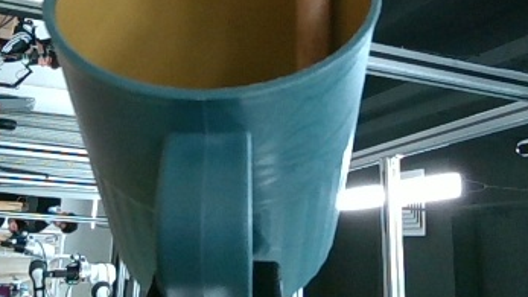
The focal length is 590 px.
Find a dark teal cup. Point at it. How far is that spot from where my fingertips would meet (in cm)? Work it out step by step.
Where the fingertips would meet: pixel (217, 293), depth ≈ 16.4 cm
Dark teal cup: pixel (216, 143), depth ≈ 11.5 cm
Ahead = object depth - fingertip depth = 11.5 - 16.4 = -4.9 cm
Right of the fingertips ≈ 0.3 cm
Down from the fingertips ≈ -4.8 cm
Distance = sqrt(ahead^2 + right^2 + down^2) = sqrt((-4.9)^2 + 0.3^2 + (-4.8)^2) = 6.9 cm
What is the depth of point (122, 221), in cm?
14.9
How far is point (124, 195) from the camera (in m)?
0.138
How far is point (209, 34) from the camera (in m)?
0.182
